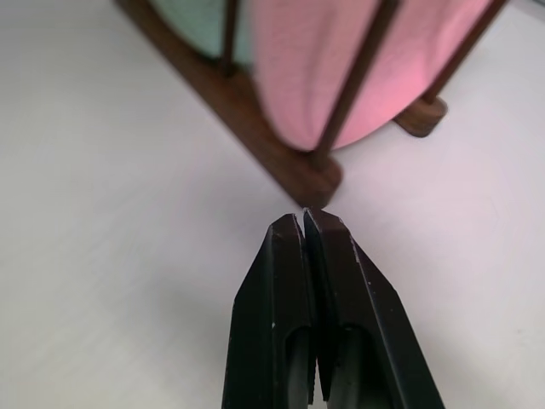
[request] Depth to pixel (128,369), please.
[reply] Around 121 mm
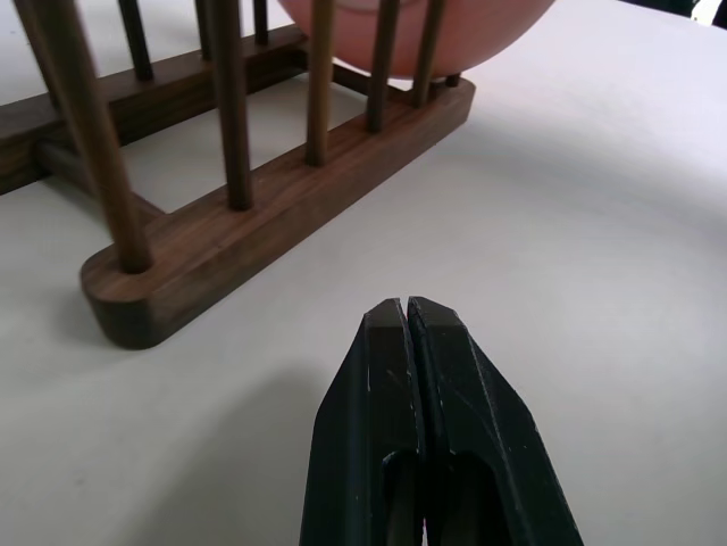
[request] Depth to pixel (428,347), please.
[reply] Around 73 mm
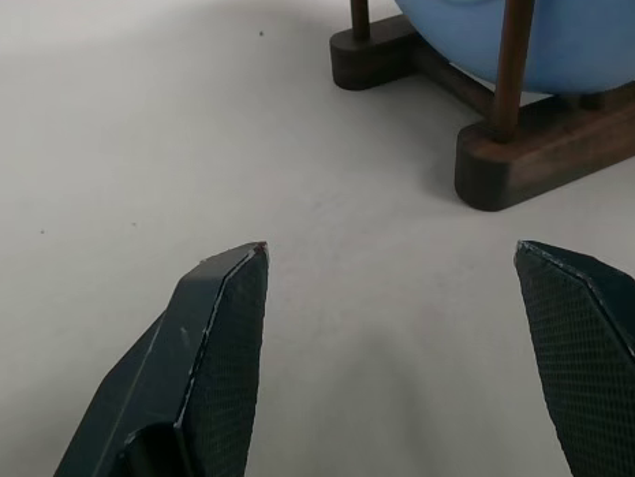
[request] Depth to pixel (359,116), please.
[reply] Around 218 mm
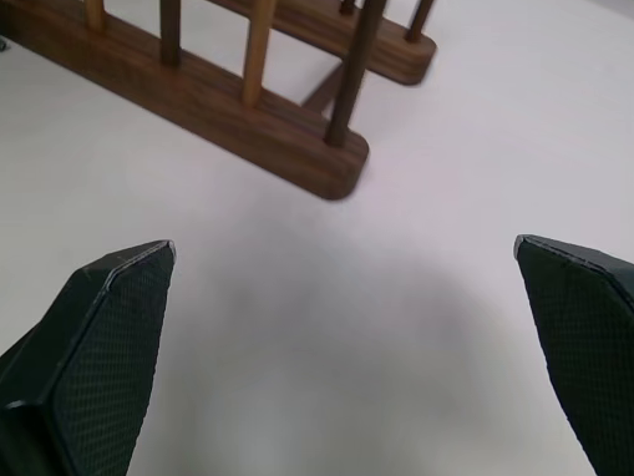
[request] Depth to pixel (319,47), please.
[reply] Around 271 mm
